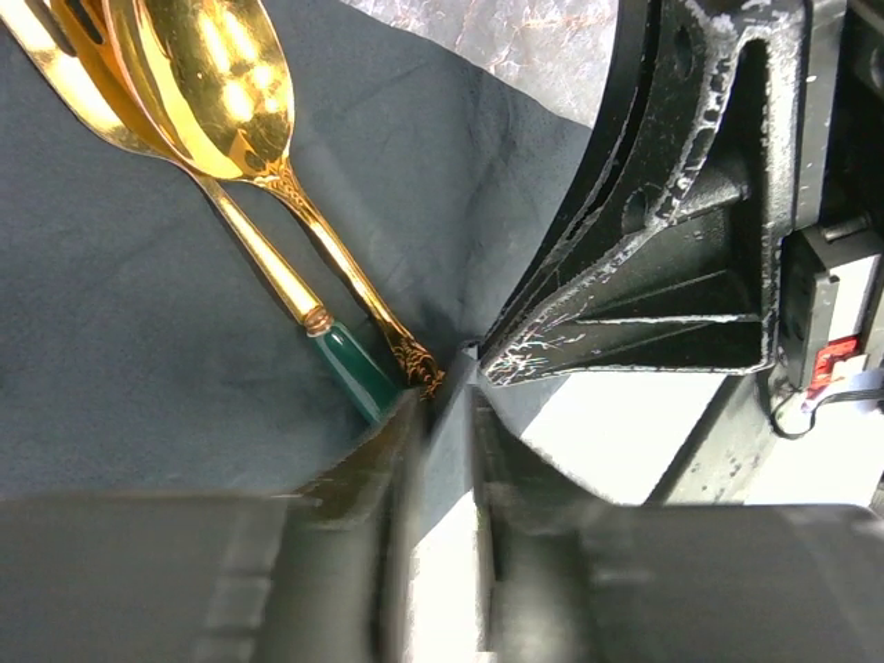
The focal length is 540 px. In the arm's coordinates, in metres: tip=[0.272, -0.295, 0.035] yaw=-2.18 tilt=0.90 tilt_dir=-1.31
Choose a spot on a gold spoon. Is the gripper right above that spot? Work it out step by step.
Gold spoon: at (203, 68)
Going straight down, the gripper lands at: (395, 380)
Error right in the picture ≈ -0.051 m
Error up in the picture ≈ 0.080 m
Picture right, in the arm's axes = (cos(yaw), sin(yaw)) = (cos(-2.18), sin(-2.18)) = (-0.572, -0.820)
Picture up, in the arm's axes = (-sin(yaw), cos(yaw)) = (0.820, -0.572)
Move = error right · picture right + error up · picture up = -0.051 · (-0.572, -0.820) + 0.080 · (0.820, -0.572) = (0.095, -0.004) m
New position = tip + move = (0.272, -0.295) + (0.095, -0.004) = (0.367, -0.299) m
Length of the move = √(0.095² + (-0.004)²) = 0.095 m
Lined up (within 0.02 m)? 0.095 ≥ 0.02, so no
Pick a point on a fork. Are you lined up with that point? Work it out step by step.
Fork: at (50, 37)
Going straight down, the gripper lands at: (395, 380)
Error right in the picture ≈ -0.076 m
Error up in the picture ≈ 0.083 m
Picture right, in the arm's axes = (cos(yaw), sin(yaw)) = (cos(-2.18), sin(-2.18)) = (-0.572, -0.820)
Picture up, in the arm's axes = (-sin(yaw), cos(yaw)) = (0.820, -0.572)
Move = error right · picture right + error up · picture up = -0.076 · (-0.572, -0.820) + 0.083 · (0.820, -0.572) = (0.112, 0.015) m
New position = tip + move = (0.272, -0.295) + (0.112, 0.015) = (0.384, -0.280) m
Length of the move = √(0.112² + 0.015²) = 0.113 m
Lined up (within 0.02 m)? 0.113 ≥ 0.02, so no
